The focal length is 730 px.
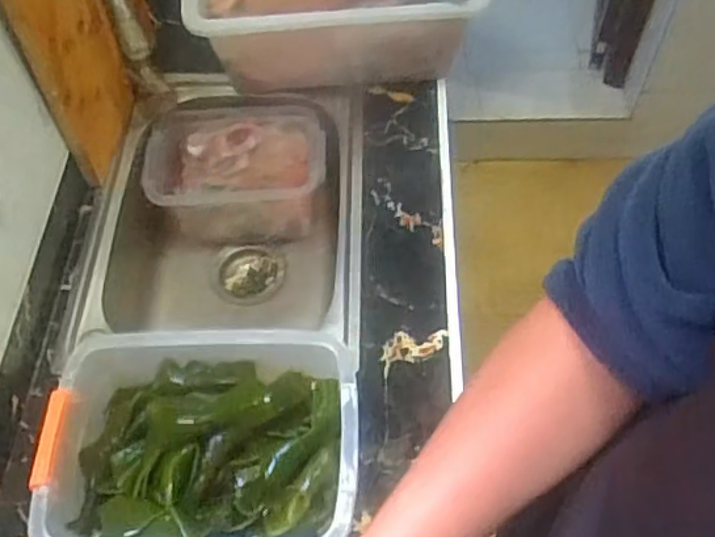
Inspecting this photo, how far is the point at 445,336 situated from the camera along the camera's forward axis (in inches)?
31.32

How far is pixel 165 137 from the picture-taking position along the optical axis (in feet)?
3.174

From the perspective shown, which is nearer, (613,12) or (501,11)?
(613,12)

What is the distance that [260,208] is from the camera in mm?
949

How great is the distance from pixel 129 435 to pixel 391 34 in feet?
1.752

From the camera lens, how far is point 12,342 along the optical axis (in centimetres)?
75.6

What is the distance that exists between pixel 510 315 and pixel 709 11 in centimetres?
67.5

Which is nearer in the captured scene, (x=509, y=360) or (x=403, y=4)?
(x=509, y=360)

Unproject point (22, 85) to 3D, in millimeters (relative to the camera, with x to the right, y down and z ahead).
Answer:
(-345, -188, 749)

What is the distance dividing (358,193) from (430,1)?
239mm

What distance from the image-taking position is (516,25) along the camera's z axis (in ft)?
4.972

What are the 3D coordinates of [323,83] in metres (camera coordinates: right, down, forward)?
(-0.045, -0.244, 0.955)

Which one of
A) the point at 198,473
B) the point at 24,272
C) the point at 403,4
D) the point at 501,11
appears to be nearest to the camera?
the point at 198,473

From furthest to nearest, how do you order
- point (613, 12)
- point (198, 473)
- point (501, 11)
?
1. point (501, 11)
2. point (613, 12)
3. point (198, 473)

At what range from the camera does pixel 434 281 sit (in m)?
0.829

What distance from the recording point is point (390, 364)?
782 millimetres

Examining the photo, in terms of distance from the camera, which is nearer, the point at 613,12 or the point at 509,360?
the point at 509,360

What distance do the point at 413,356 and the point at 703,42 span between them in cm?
94.8

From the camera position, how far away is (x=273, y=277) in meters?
1.020

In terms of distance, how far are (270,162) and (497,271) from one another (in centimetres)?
77.9

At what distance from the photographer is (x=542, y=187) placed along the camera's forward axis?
1.663m

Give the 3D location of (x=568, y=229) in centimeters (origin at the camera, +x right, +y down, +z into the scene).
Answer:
(47.4, -8.9, 164.2)

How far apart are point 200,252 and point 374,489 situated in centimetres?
45.8
